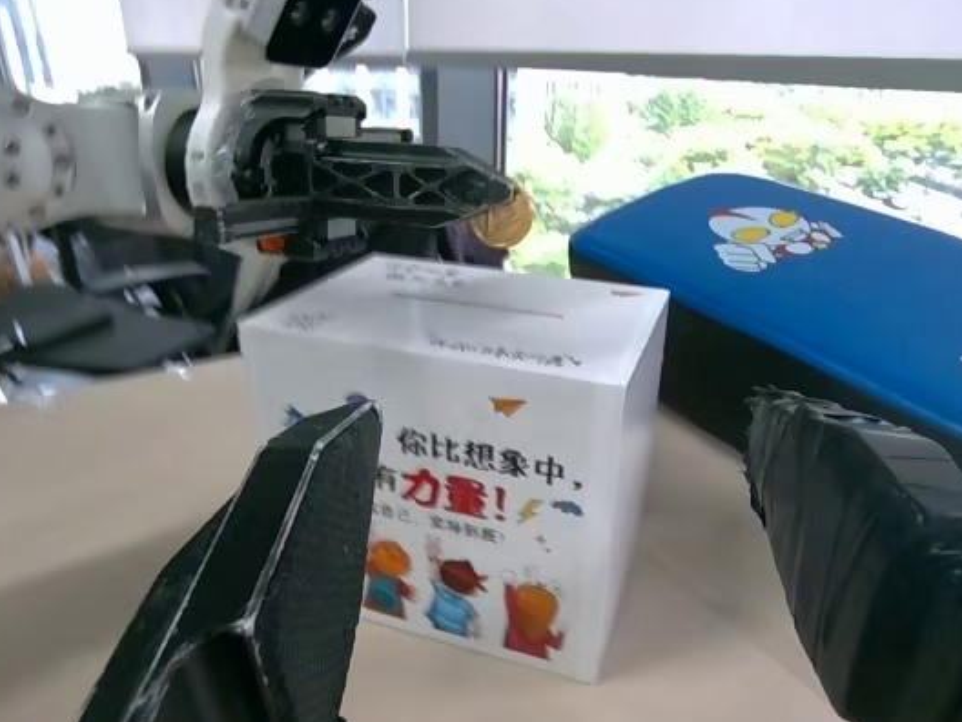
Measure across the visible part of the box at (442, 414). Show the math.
Physical size ≈ 17.6 cm
Edge pixels: (416, 630), (461, 267)
Size in the image = √((461 − 416)² + (630 − 267)²) = 366 px
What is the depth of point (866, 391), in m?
0.364
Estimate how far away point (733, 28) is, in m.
0.716
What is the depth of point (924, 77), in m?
0.594
